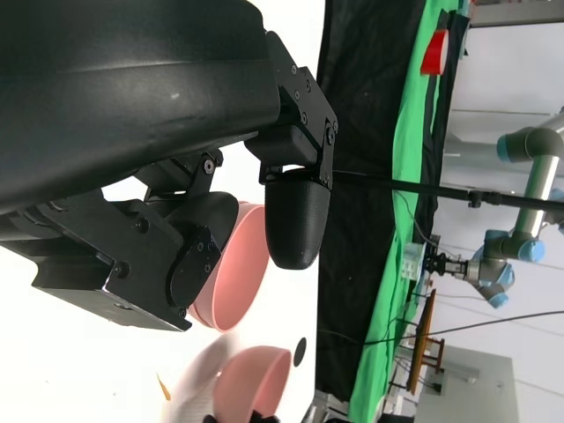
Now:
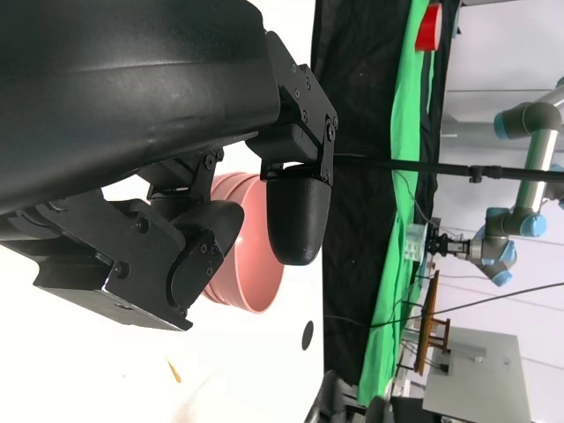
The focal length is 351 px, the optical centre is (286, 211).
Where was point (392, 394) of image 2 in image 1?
[383, 411]
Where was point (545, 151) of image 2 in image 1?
[546, 176]
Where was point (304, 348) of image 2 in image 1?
[296, 365]
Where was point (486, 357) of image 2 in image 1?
[479, 378]
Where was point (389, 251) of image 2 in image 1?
[386, 269]
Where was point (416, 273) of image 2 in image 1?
[412, 291]
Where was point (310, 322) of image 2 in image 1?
[303, 338]
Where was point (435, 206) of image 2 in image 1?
[435, 225]
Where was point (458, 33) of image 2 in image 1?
[465, 54]
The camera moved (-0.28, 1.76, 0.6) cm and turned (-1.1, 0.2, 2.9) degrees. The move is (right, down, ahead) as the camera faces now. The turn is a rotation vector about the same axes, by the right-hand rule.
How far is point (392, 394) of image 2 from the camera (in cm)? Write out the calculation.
Match in image 1: (383, 411)
Lens distortion: small
With the camera's turn undone = (383, 411) rotated by (1.1, -0.2, -2.9) degrees = (390, 397)
Disparity in y = 397 - 394 = 3 px, too small to triangulate
Depth ≈ 153.7 cm
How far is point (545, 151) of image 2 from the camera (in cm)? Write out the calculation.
Match in image 1: (546, 176)
Lens distortion: small
With the camera's turn undone = (546, 176) rotated by (1.1, -0.2, -2.9) degrees = (542, 156)
Disparity in y = 156 - 151 = 5 px, too small to triangulate
Depth ≈ 115.3 cm
